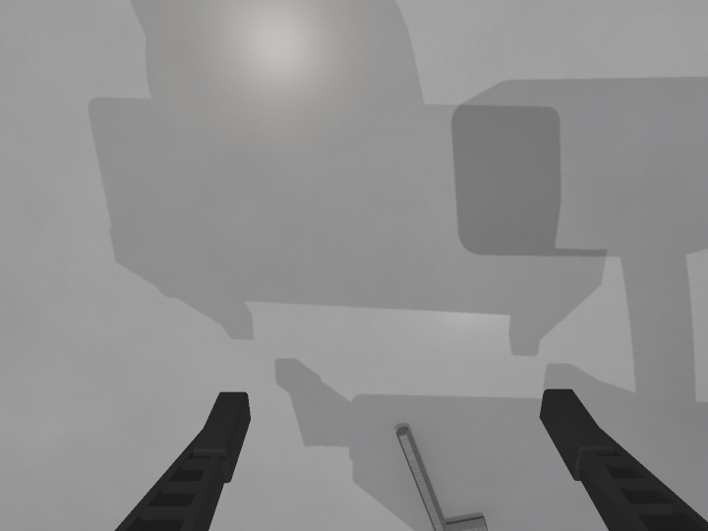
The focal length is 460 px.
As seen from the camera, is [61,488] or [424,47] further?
[61,488]

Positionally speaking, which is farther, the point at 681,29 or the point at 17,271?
the point at 17,271

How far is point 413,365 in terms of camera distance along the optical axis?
16.5 centimetres

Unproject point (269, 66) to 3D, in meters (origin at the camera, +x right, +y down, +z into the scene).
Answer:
(-0.025, -0.059, 0.136)

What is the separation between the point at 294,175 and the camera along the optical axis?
0.478 feet

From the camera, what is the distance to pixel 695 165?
0.134 m

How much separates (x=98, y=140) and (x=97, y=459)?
0.439 ft

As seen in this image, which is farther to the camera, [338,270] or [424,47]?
[338,270]

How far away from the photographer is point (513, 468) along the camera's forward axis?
0.175 metres

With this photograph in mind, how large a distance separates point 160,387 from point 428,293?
4.33 inches

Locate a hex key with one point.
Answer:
(429, 492)

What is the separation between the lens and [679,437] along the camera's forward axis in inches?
6.46

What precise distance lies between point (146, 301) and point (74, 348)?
0.127ft

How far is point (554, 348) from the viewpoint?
15.7 centimetres

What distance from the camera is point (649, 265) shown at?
0.145 meters

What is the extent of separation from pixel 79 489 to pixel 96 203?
132mm

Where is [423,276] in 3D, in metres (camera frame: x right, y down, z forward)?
(0.023, 0.004, 0.153)

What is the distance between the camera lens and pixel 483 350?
0.525 ft
